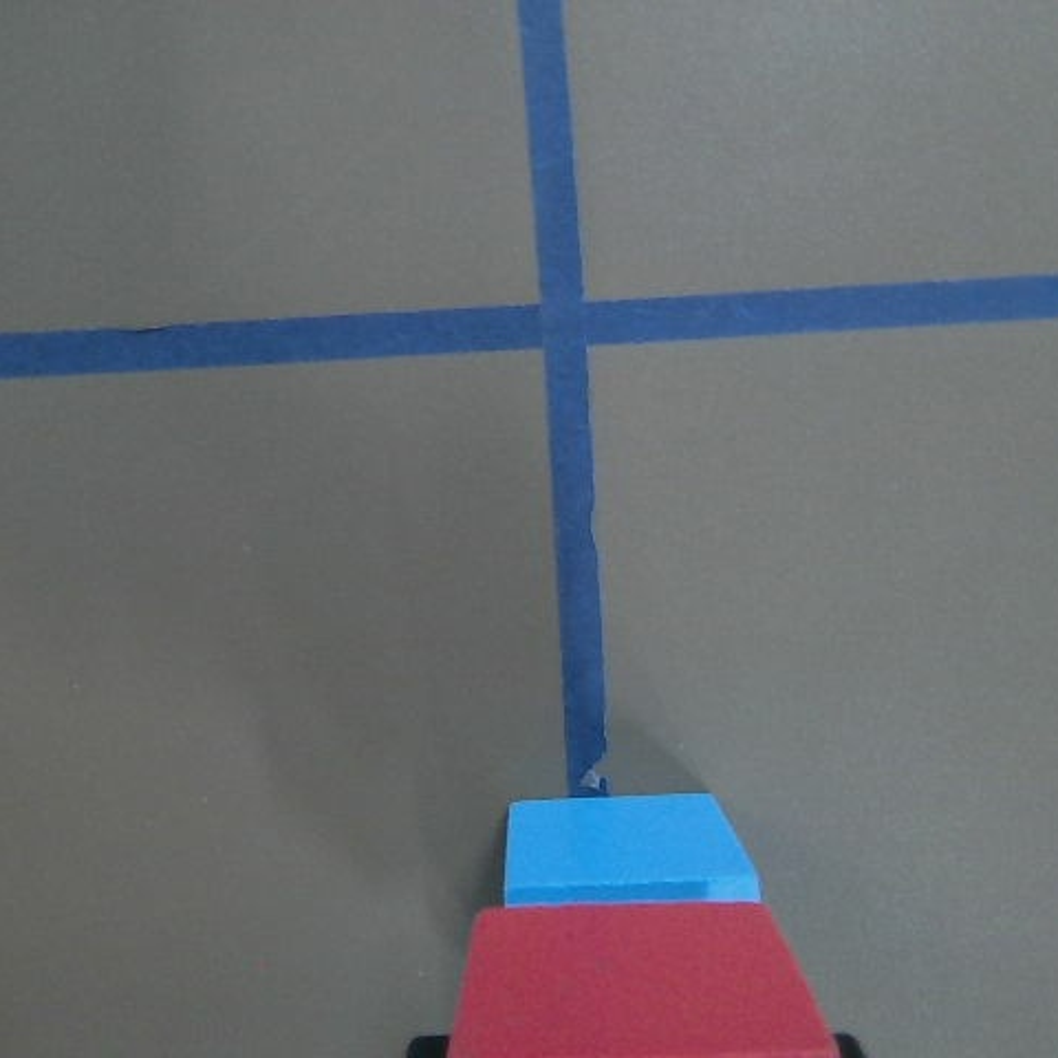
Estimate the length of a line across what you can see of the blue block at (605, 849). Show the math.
Actual size ≈ 4.8 cm
Edge pixels: (504, 852), (742, 847)
Apparent size = √((742 − 504)² + (852 − 847)²) = 238 px
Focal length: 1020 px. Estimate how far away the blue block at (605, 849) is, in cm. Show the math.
Distance = focal length × actual size ÷ apparent size = 1020 × 4.8 ÷ 238 = 20.6 cm
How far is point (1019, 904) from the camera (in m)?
0.245
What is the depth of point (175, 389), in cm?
23.2
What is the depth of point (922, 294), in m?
0.235
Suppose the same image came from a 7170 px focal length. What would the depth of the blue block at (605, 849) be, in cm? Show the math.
Distance = focal length × actual size ÷ apparent size = 7170 × 4.8 ÷ 238 = 144.6 cm
